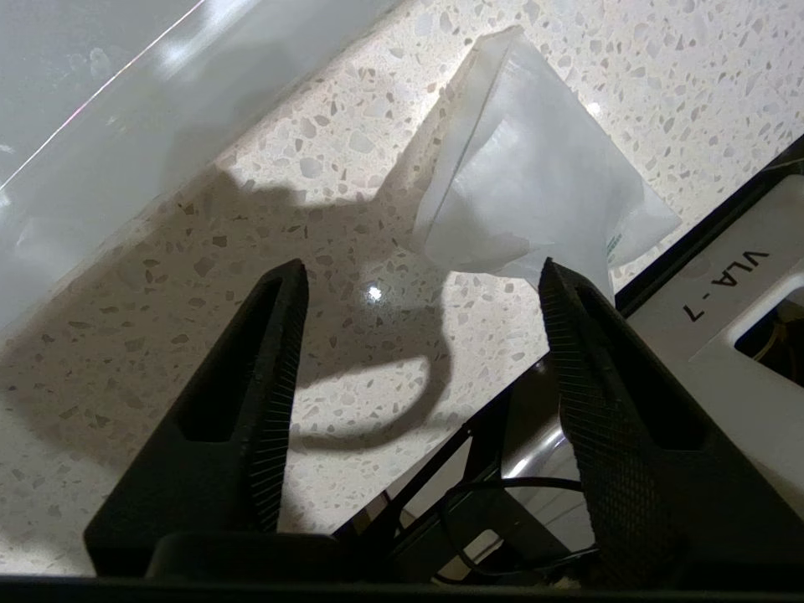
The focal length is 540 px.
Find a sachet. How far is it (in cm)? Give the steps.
Pixel: (538, 193)
Endpoints: (430, 263), (597, 123)
Size in the image = sqrt((597 - 430)^2 + (263 - 123)^2) = 218 px
Real size ≈ 6.5 cm
Distance = focal length * real size / size in the image = 540 * 6.5 / 218 = 16.1 cm
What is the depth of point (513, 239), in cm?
16.4
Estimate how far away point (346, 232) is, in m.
0.152
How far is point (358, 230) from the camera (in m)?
0.153
